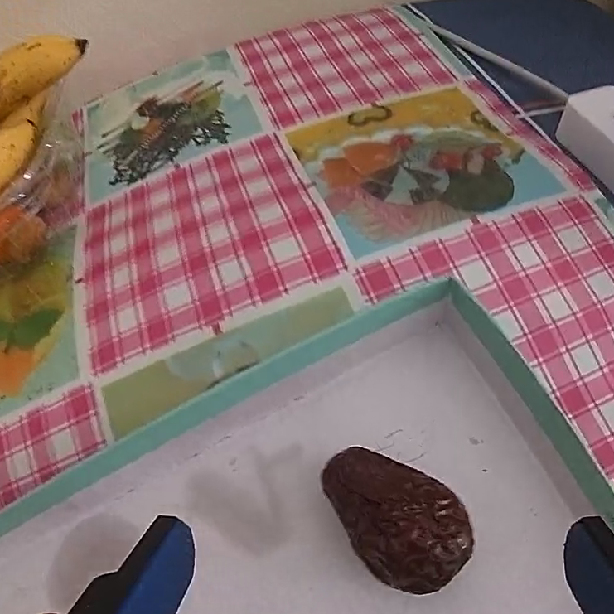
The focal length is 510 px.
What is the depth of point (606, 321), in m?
0.202
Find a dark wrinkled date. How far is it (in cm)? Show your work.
Pixel: (403, 519)
Endpoints: (354, 550), (437, 480)
Apparent size = √((437 − 354)² + (550 − 480)²) = 109 px
Physical size ≈ 3.4 cm
Depth = focal length × physical size / apparent size = 510 × 3.4 / 109 = 15.9 cm
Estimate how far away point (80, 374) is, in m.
0.199
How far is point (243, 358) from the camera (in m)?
0.200
